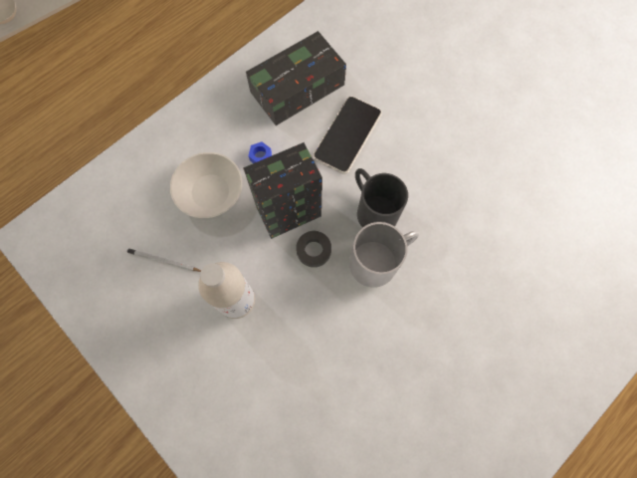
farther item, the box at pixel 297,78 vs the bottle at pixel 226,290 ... the box
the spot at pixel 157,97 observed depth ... 170.6cm
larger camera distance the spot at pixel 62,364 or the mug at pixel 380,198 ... the spot at pixel 62,364
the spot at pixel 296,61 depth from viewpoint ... 85.6cm
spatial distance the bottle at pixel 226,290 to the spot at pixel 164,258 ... 22.6cm
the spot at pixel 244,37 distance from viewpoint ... 179.0cm
